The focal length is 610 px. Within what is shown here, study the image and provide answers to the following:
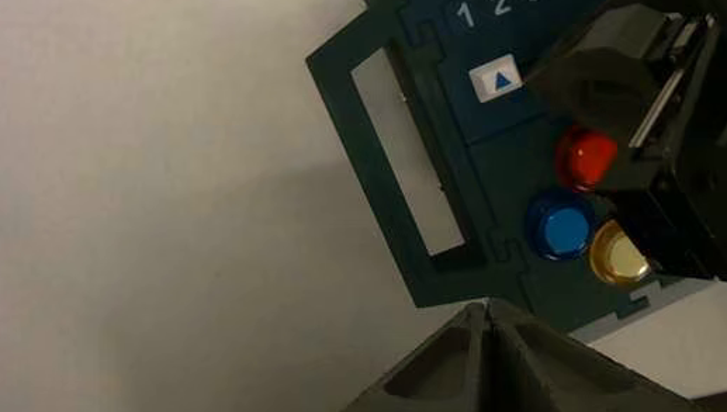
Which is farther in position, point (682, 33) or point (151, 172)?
point (151, 172)

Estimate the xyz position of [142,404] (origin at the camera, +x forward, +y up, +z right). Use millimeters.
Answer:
(370, -115, -126)

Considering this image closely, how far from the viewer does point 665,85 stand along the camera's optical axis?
0.161m

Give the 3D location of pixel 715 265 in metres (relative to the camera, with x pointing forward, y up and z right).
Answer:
(0.132, -0.014, 0.082)

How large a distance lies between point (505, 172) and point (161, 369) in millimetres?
233

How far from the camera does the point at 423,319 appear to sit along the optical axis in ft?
1.191

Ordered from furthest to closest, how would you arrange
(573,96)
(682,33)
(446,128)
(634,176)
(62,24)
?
(62,24)
(446,128)
(573,96)
(682,33)
(634,176)

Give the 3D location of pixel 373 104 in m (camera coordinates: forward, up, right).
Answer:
(0.325, 0.053, 0.006)

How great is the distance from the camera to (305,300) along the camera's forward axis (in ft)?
1.179

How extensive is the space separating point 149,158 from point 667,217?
281 millimetres

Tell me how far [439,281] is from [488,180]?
0.050 m

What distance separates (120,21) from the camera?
0.330 m

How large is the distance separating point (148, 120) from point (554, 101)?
8.53 inches

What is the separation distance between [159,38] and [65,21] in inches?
1.78

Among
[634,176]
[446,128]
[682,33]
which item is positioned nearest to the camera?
[634,176]

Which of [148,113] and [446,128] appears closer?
[446,128]

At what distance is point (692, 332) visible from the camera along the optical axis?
1.207 ft

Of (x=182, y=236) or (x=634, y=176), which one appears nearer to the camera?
(x=634, y=176)

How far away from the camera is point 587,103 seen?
21.0cm

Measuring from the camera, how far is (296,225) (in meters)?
0.351

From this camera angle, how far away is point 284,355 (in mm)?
365

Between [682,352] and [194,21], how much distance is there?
0.352 metres

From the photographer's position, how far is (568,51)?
0.632 feet
